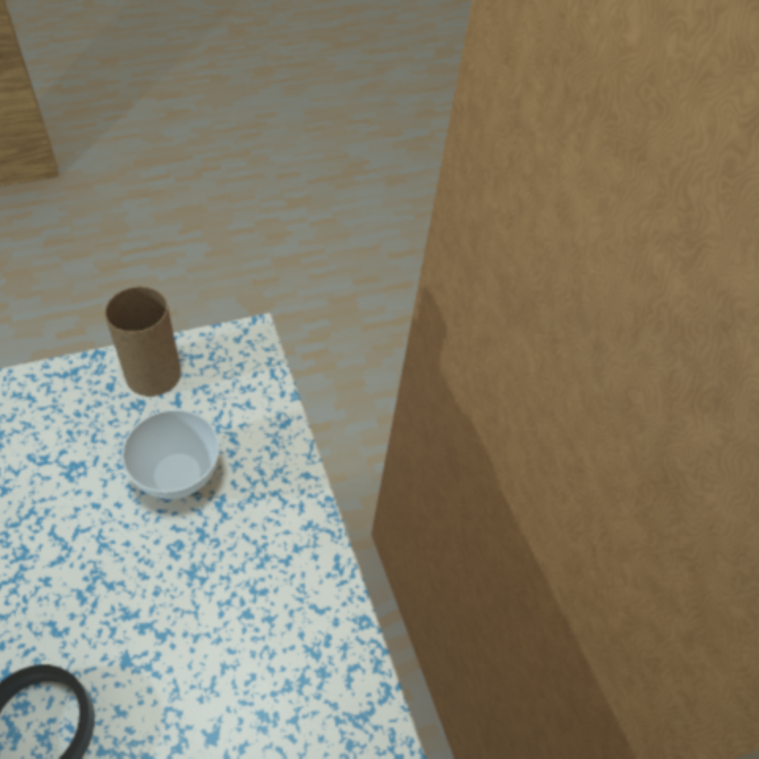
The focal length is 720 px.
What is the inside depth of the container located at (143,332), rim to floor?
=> 0.105 metres
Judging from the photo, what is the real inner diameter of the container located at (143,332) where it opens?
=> 0.062 metres
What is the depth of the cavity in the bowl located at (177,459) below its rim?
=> 0.049 metres
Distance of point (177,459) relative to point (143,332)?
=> 0.140 metres
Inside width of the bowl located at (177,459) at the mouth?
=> 0.092 metres
